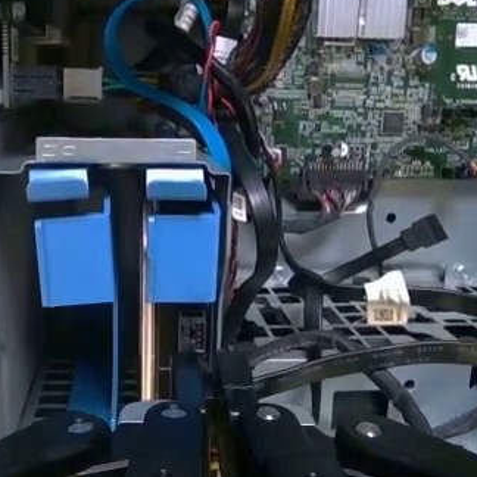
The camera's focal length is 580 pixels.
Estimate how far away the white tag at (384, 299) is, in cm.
17.0
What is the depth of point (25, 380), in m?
0.235
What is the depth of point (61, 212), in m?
0.164
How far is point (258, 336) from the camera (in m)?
0.257
